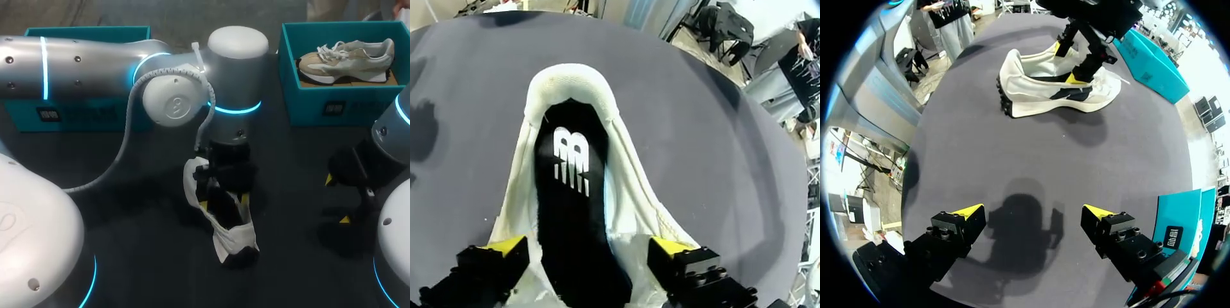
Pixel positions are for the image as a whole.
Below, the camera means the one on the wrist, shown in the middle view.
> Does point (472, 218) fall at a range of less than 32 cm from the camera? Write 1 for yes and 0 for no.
1
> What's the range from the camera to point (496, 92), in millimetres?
189
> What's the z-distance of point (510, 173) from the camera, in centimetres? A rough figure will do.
17
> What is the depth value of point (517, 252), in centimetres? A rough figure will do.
7
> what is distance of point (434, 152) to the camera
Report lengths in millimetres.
146
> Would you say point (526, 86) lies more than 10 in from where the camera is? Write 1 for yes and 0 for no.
0
